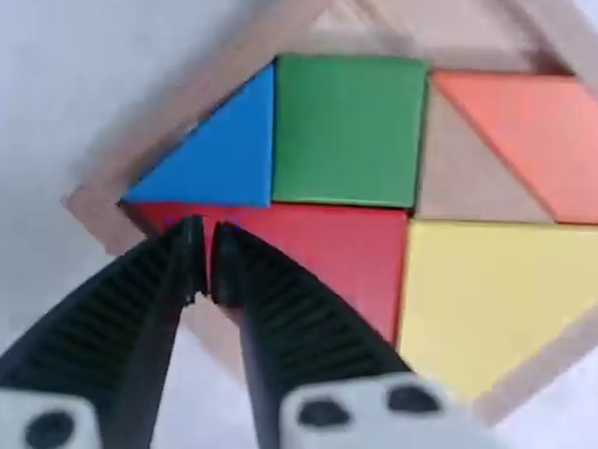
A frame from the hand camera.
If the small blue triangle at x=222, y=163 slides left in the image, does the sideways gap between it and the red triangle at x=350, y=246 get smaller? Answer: No
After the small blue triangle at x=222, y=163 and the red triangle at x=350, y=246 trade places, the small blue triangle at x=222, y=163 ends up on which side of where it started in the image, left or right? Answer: Right
